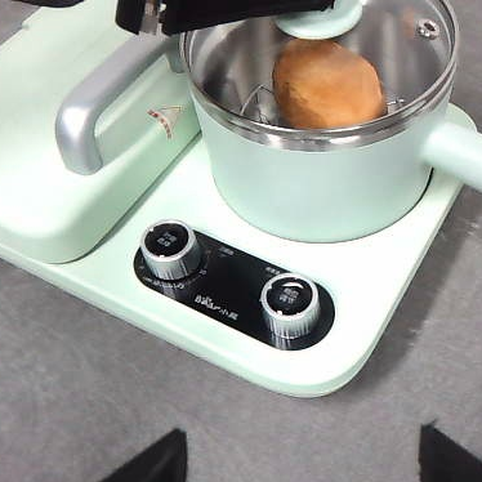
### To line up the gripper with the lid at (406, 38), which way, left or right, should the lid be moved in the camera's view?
Left

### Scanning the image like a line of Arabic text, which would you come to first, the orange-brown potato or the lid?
The lid

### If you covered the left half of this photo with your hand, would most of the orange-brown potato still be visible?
Yes

